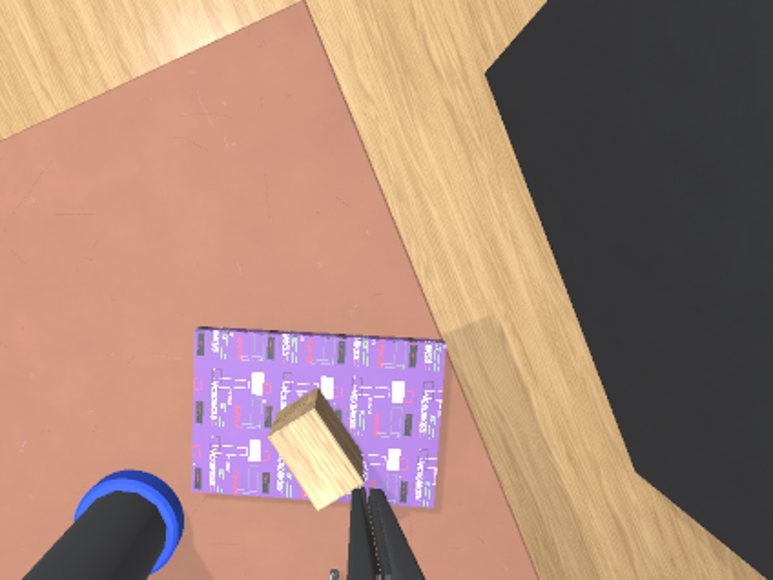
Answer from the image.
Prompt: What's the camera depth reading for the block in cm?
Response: 37.2

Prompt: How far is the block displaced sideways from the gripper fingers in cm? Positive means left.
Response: 1.5

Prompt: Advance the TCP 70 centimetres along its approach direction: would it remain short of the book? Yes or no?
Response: No.

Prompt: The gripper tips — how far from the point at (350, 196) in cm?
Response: 30.9

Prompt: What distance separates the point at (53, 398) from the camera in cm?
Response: 45.0

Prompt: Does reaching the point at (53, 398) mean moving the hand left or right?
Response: left

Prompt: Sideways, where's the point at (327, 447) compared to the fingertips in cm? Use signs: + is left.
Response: 0.9

